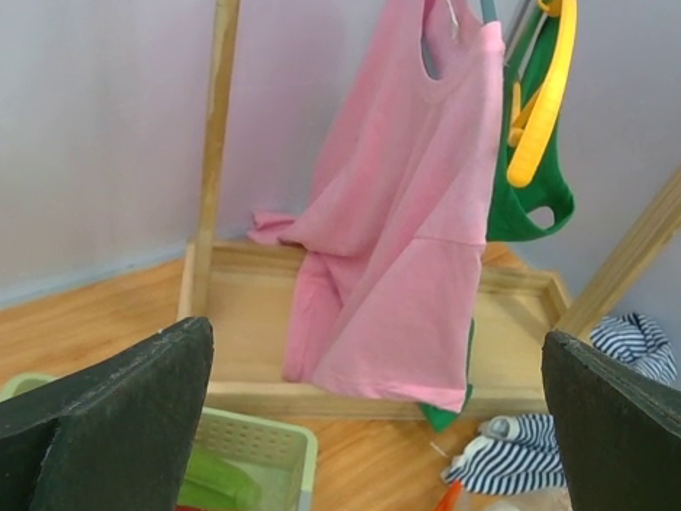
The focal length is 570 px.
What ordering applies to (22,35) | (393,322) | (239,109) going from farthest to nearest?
(239,109) → (22,35) → (393,322)

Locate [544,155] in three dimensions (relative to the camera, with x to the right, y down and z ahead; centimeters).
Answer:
(20.4, -10.0, 55.7)

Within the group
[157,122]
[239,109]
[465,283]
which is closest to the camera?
[465,283]

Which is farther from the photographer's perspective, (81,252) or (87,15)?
(81,252)

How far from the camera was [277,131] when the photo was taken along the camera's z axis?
0.789 metres

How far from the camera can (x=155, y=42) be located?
604 mm

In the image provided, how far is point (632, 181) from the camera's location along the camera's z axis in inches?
33.23

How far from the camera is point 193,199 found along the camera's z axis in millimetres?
782

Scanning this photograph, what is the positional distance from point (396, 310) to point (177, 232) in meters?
0.462

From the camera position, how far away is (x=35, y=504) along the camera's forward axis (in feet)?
0.249

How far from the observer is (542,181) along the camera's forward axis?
58.5 cm

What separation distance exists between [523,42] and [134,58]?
392 mm

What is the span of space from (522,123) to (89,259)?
23.08 inches

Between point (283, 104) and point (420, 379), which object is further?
point (283, 104)

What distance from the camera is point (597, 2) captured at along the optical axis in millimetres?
815

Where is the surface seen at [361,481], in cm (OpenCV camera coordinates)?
(2.4, 25.5, 63.2)

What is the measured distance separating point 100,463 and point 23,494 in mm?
20

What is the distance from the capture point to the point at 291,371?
0.707m

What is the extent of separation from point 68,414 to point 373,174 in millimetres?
564

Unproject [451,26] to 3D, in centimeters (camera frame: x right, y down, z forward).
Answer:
(8.9, -18.4, 45.2)

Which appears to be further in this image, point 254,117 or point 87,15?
point 254,117

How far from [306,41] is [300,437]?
47.5cm

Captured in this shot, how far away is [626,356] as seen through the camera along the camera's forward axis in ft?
2.657
